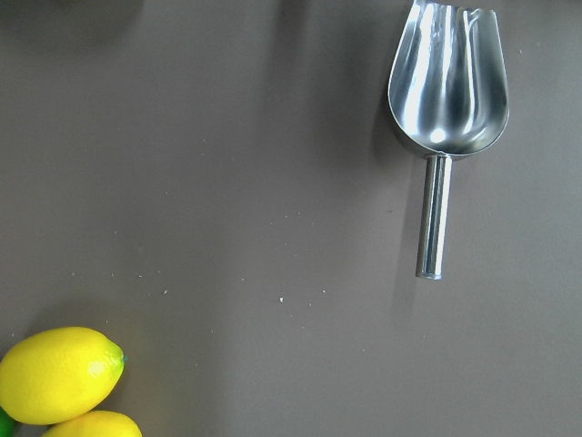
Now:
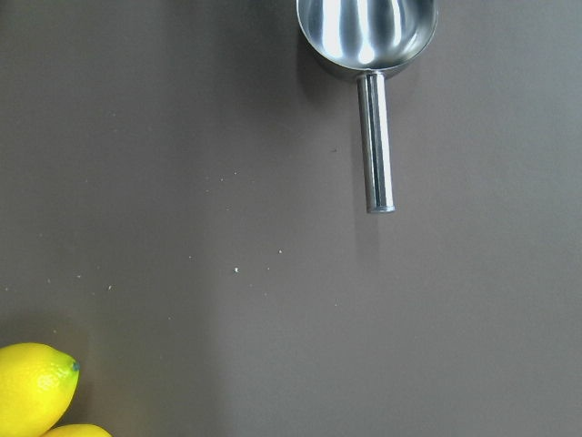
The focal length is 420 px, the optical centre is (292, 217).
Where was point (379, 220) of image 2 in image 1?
[418, 281]
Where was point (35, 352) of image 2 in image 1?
[93, 338]
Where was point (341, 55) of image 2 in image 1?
[416, 132]
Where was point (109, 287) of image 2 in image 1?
[165, 291]
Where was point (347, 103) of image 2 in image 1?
[410, 172]
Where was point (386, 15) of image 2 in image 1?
[461, 103]
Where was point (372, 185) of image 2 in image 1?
[425, 252]
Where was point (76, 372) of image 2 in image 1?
[123, 364]
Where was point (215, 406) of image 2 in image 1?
[235, 420]
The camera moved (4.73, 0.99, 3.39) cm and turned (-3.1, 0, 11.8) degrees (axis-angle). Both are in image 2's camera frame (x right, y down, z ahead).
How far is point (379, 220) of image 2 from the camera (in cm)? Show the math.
Same point in image 1: (418, 281)
Lens distortion: small
Corrected for the turn = (418, 281) rotated by (3.1, 0, -11.8) degrees = (425, 231)
Shift in x = 425 - 379 = 46 px
Pixels from centre = 425 - 292 = 133 px
Depth = (focal length × move right - pixels from centre × move ahead) / shift = (420 × 4.73 - 133 × 3.39) / 46 = (1986.6 - 450.87) / 46 = 1535.73 / 46 = 33.4 cm
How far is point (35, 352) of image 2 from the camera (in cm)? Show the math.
Same point in image 1: (93, 338)
Lens distortion: small
Corrected for the turn = (93, 338) rotated by (3.1, 0, -11.8) degrees = (122, 351)
Shift in x = 122 - 35 = 87 px
Pixels from centre = 122 - 292 = -170 px
Depth = (focal length × move right - pixels from centre × move ahead) / shift = (420 × 4.73 - (-170) × 3.39) / 87 = (1986.6 - (-576.3)) / 87 = 2562.9 / 87 = 29.5 cm
